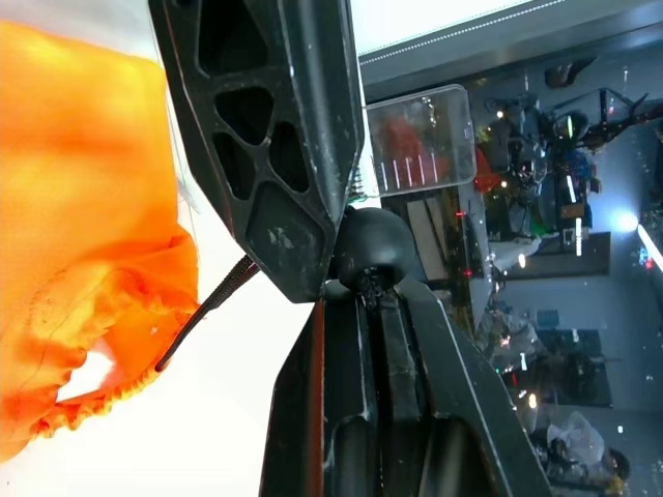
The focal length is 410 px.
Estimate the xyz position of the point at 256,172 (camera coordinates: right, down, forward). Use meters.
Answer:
(-0.012, -0.013, 0.068)

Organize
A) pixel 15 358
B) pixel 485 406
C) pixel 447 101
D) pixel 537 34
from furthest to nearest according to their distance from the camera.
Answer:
pixel 537 34
pixel 447 101
pixel 15 358
pixel 485 406

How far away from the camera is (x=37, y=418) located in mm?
155

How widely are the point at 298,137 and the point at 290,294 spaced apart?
3.4 centimetres

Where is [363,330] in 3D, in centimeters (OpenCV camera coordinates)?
(0.7, 1.5, 7.2)

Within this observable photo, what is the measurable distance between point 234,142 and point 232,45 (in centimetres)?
1.5

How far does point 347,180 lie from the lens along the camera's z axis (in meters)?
0.071

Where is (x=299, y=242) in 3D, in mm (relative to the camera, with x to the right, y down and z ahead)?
(-5, -1, 76)

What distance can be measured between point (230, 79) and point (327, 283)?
0.042m

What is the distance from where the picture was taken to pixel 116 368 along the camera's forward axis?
19.5cm

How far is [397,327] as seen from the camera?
2.75 inches

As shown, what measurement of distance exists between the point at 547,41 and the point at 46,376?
2.763 feet

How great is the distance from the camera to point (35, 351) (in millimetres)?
152

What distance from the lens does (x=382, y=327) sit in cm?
6.9

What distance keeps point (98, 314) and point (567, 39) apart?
838 mm

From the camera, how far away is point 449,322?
72mm

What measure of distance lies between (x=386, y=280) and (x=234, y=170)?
3.4 cm

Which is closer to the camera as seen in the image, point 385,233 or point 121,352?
point 385,233

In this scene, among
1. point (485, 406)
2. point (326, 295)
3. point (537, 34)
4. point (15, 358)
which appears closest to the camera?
point (485, 406)

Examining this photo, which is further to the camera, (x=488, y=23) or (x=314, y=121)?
(x=488, y=23)

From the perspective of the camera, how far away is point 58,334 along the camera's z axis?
0.522ft

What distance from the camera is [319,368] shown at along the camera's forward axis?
0.065 meters

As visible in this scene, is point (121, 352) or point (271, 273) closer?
point (271, 273)
